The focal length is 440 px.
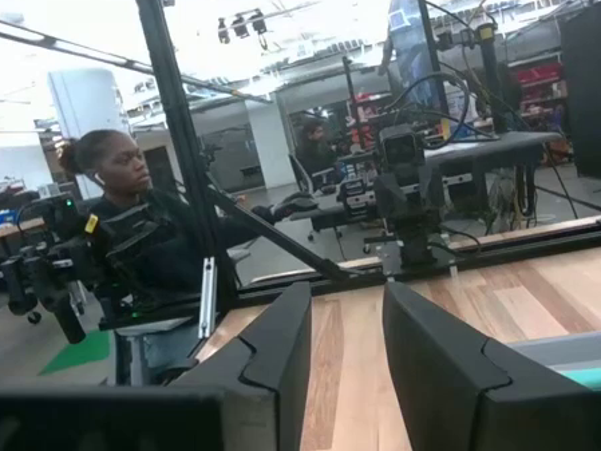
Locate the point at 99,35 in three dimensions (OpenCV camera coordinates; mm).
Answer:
(-1936, -1832, 4186)

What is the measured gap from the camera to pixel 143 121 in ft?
15.66

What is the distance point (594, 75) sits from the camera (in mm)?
3801

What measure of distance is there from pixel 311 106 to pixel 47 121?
278.1 centimetres

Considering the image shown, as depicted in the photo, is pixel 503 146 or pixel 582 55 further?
pixel 582 55

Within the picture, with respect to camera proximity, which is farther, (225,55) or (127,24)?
(225,55)

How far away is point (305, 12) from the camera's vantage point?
460.5 cm

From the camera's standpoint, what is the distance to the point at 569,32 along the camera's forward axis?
3.97 m

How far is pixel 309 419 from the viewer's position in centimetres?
44.2

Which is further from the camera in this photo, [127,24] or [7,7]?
[127,24]

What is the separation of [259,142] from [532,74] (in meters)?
2.87

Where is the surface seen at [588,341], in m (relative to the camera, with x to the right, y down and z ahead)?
(0.287, 0.116, 0.426)

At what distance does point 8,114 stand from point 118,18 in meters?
1.47

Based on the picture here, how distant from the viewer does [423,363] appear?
0.08m

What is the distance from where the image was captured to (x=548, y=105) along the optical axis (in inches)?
165.84

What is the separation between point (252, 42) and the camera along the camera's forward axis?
15.388ft

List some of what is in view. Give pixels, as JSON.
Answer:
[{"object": "seated person", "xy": [125, 170]}]

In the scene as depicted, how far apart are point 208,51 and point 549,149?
4239 millimetres
